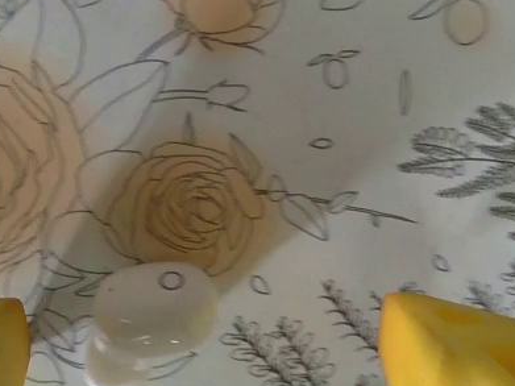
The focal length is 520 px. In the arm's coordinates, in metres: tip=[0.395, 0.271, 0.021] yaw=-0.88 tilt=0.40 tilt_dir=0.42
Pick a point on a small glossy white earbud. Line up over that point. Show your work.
Small glossy white earbud: pixel (156, 307)
Where the gripper would land: (202, 314)
Offset right in the image ≈ -0.009 m
Offset up in the image ≈ 0.002 m
Image right, in the arm's axes = (cos(yaw), sin(yaw)) = (cos(-0.88), sin(-0.88)) = (0.637, -0.771)
Image up, in the arm's axes = (-sin(yaw), cos(yaw)) = (0.771, 0.637)
Move = offset right * image right + offset up * image up = -0.009 * (0.637, -0.771) + 0.002 * (0.771, 0.637) = (-0.004, 0.008) m
Target = tip + move = (0.395, 0.271) + (-0.004, 0.008) = (0.391, 0.279) m
Distance to move = sqrt((-0.004)^2 + 0.008^2) = 0.009 m
Lined up already (within 0.02 m)? 0.009 < 0.02, so yes
